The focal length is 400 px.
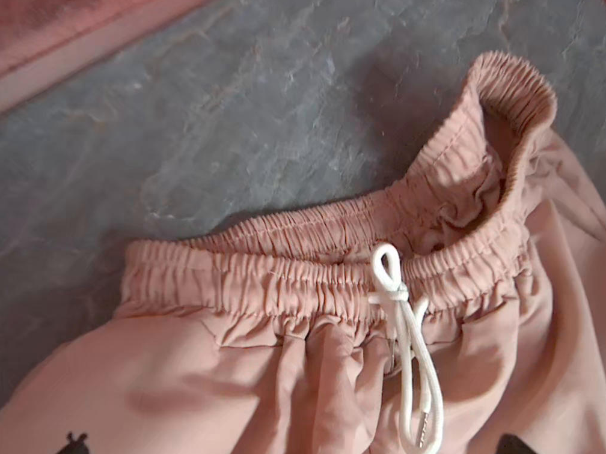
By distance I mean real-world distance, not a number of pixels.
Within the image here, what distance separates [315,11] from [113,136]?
0.558 ft

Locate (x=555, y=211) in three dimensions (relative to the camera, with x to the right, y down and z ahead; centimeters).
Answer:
(15.5, -0.9, 25.4)

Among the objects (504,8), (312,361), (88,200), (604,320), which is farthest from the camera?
(504,8)

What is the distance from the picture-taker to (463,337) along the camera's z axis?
0.218m

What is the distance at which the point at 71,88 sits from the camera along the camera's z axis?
233 mm

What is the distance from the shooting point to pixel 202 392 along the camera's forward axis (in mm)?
171

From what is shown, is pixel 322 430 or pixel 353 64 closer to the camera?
pixel 322 430

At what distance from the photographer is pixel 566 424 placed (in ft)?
0.683

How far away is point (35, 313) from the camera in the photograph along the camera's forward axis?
0.193 m

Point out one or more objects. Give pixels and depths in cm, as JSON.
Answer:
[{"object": "white drawstring", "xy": [407, 371], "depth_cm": 20.5}]

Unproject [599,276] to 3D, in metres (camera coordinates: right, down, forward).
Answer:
(0.188, 0.029, 0.262)

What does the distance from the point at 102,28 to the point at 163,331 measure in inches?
7.48

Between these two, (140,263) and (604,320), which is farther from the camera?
(604,320)

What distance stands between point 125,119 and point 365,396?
196 mm

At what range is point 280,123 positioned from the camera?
10.33 inches

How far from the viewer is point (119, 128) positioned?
0.765ft

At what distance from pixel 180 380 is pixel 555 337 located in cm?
19.6

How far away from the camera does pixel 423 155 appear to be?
0.757ft
